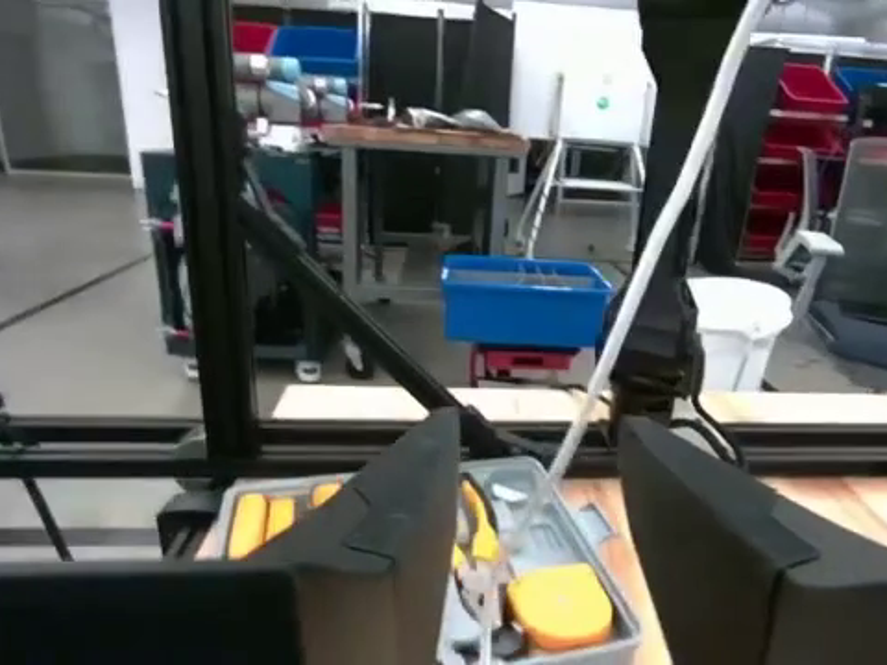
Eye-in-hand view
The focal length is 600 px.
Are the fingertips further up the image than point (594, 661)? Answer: Yes
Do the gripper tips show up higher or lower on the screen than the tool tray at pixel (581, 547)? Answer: Higher
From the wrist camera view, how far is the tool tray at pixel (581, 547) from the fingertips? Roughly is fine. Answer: Roughly 13 in
